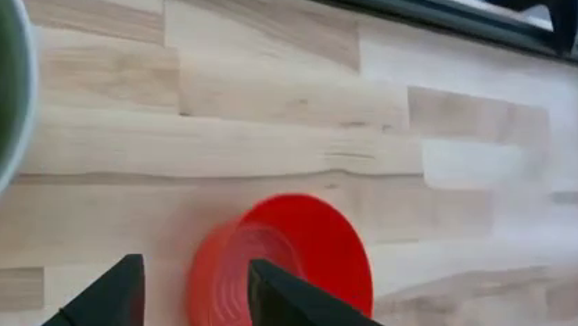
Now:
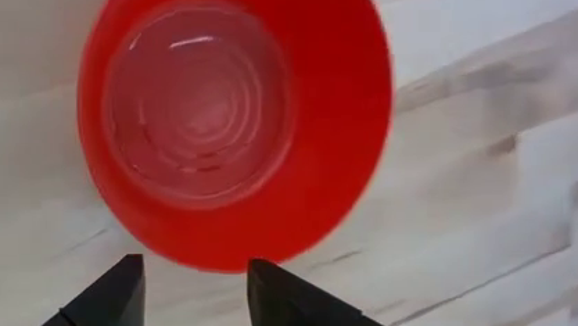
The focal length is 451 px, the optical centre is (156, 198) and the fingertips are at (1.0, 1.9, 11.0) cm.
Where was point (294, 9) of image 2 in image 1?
[314, 240]
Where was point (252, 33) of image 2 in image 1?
[285, 248]
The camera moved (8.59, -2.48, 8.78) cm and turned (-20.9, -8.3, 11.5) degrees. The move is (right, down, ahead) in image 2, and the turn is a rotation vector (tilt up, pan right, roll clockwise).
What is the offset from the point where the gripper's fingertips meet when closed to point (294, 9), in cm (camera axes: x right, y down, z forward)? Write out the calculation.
Same point in image 1: (314, 240)
Lens distortion: small
With the camera's turn undone = (314, 240) rotated by (20.9, 8.3, -11.5) degrees = (390, 26)
Disparity in x = 390 - 294 = 96 px
Pixels from centre = 390 - 156 = 234 px
Depth = (focal length * move right - pixels from centre * move ahead) / disparity = (451 * 8.59 - 234 * 8.78) / 96 = (3874.09 - 2054.52) / 96 = 1819.57 / 96 = 19.0 cm
Right of the camera = (x - centre x) * depth / focal length = (294 - 156) * 19.0 / 451 = 5.8 cm
Down from the camera = (y - centre y) * depth / focal length = (9 - 198) * 19.0 / 451 = -8.0 cm
From the fingertips = (right, down, depth) - fingertips = (5.8, -8.0, 19.0) - (1.0, 1.9, 11.0) = (4.8, -9.9, 8.0) cm
If I closed now, would that point be between the fingertips? no
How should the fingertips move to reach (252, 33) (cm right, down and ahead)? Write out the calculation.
Same point in image 1: (285, 248)
Lens distortion: small
With the camera's turn undone = (285, 248) rotated by (20.9, 8.3, -11.5) degrees = (357, 43)
Disparity in x = 357 - 252 = 105 px
Pixels from centre = 357 - 156 = 201 px
Depth = (focal length * move right - pixels from centre * move ahead) / disparity = (451 * 8.59 - 201 * 8.78) / 105 = (3874.09 - 1764.78) / 105 = 2109.31 / 105 = 20.1 cm
Right of the camera = (x - centre x) * depth / focal length = (252 - 156) * 20.1 / 451 = 4.3 cm
Down from the camera = (y - centre y) * depth / focal length = (33 - 198) * 20.1 / 451 = -7.4 cm
From the fingertips = (right, down, depth) - fingertips = (4.3, -7.4, 20.1) - (1.0, 1.9, 11.0) = (3.3, -9.3, 9.1) cm
If I closed now, would that point be between the fingertips? no
